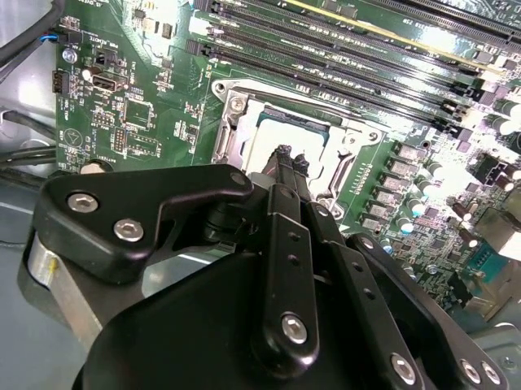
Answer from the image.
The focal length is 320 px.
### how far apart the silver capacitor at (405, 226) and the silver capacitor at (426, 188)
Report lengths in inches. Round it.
1 inch

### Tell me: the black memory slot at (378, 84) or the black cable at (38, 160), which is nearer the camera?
the black memory slot

